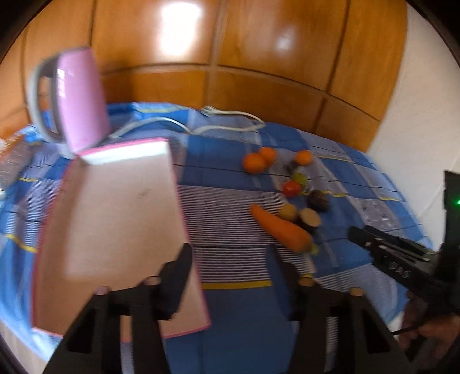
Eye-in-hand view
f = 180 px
the carrot at (294, 238) span across (inches) ... 1.0
shallower of the carrot at (294, 238) and the blue checked cloth at (249, 337) ... blue checked cloth
distance the pink kettle at (90, 118) to the pink board at (115, 223) (inches) ... 9.8
